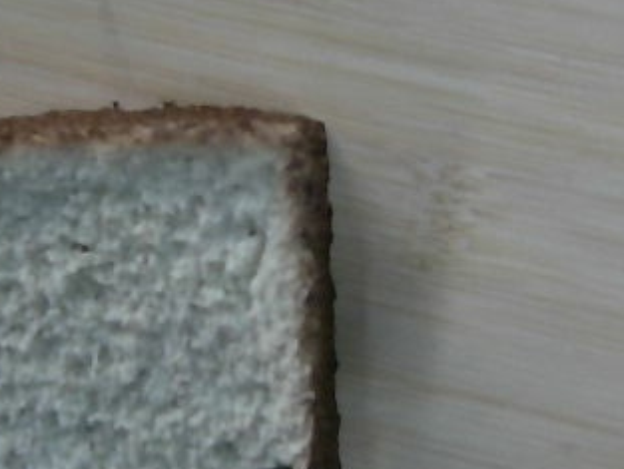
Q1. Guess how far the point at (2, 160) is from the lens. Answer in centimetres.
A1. Around 14.3 centimetres.

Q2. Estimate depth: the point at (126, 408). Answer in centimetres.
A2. Around 15.3 centimetres.

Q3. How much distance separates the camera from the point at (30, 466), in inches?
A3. Around 6.2 inches.

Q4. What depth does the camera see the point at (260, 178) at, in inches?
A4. Around 5.6 inches.

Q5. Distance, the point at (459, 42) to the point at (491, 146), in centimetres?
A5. Around 1.7 centimetres.

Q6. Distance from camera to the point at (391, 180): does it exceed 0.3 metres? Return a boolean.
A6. False

